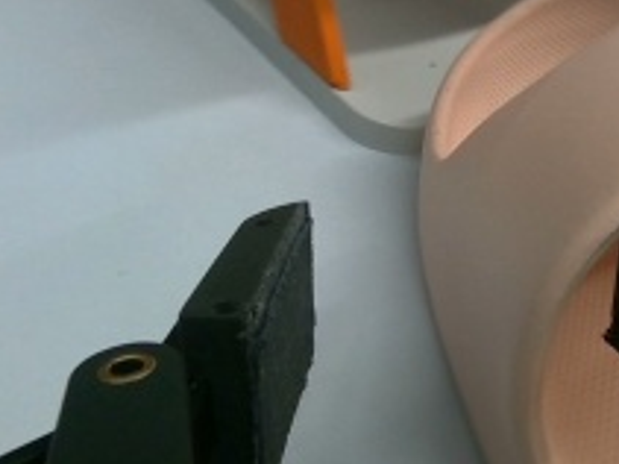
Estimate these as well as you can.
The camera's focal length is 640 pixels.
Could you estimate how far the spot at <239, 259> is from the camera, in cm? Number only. 8.5
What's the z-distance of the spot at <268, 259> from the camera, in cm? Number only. 8.4
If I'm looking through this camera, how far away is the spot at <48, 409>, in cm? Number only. 15.0
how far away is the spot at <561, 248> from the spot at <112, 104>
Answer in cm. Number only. 18.3
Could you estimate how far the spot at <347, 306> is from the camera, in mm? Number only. 177
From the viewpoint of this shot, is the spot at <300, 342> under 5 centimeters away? no
